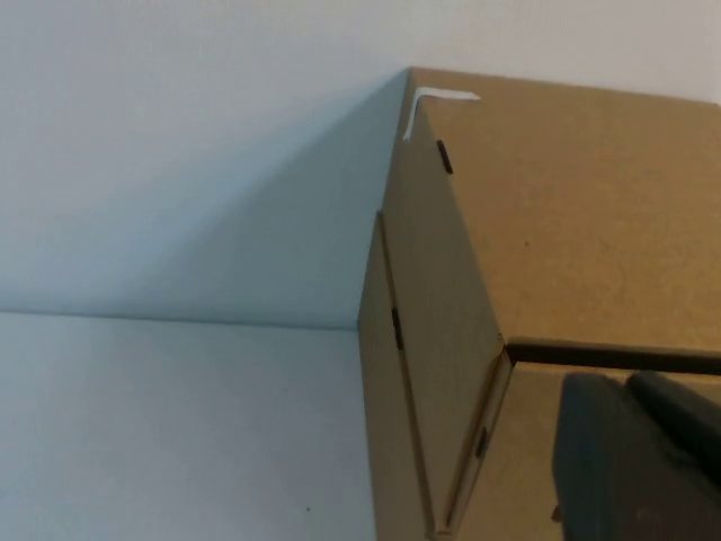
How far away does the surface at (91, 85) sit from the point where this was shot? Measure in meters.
~0.528 meters.
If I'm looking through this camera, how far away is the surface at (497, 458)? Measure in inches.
~12.1 inches.
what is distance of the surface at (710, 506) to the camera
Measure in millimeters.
~73 millimeters.
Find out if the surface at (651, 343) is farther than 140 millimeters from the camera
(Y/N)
Y.
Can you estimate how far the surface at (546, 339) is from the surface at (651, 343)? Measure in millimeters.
~45 millimeters.
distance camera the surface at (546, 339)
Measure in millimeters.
~277 millimeters.
